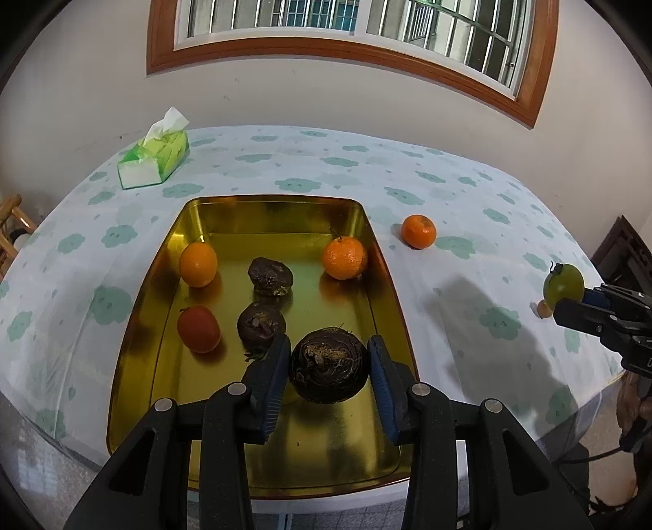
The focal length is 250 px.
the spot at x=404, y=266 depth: 10 in.
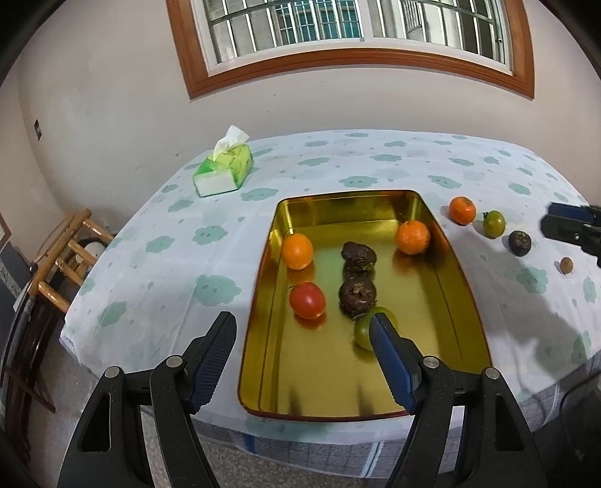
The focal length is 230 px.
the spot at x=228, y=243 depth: 12 in.
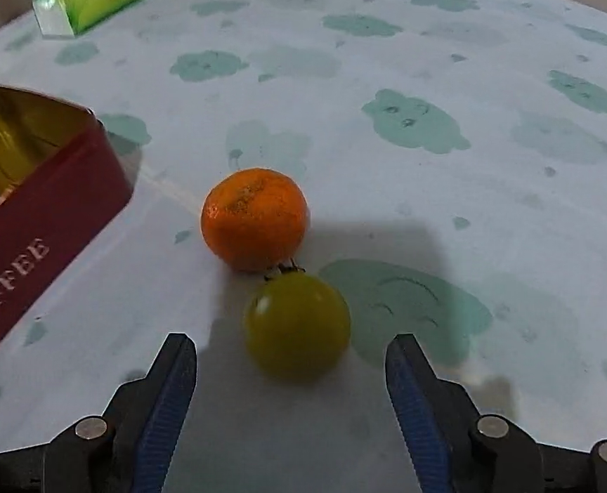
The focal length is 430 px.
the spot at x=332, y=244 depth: 7 in.
